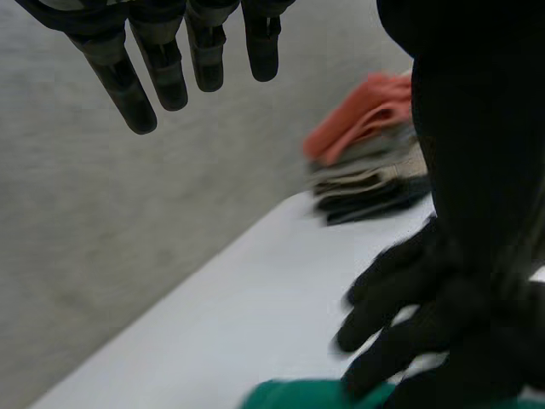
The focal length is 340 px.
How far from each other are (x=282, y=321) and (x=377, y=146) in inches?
13.26

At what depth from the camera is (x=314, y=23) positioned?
1.234 meters

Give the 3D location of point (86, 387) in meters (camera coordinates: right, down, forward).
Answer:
(-0.276, 0.266, 0.490)

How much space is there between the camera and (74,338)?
567 millimetres

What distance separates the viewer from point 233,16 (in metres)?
0.939

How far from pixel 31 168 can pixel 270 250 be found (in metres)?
0.440

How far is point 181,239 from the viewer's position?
0.736 metres

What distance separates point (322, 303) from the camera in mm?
423

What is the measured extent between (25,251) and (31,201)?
0.271 feet

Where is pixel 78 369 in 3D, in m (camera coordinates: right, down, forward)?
(-0.327, 0.273, 0.557)

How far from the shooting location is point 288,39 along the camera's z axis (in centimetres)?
110.7

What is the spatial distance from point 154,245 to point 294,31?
0.872m

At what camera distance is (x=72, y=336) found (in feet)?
1.854

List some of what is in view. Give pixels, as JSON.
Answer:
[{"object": "green cloth", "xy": [298, 397]}]

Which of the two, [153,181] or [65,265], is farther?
[153,181]

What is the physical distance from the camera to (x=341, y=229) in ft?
1.997

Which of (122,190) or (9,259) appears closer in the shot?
(9,259)

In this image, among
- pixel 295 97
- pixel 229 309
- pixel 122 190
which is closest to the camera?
pixel 229 309
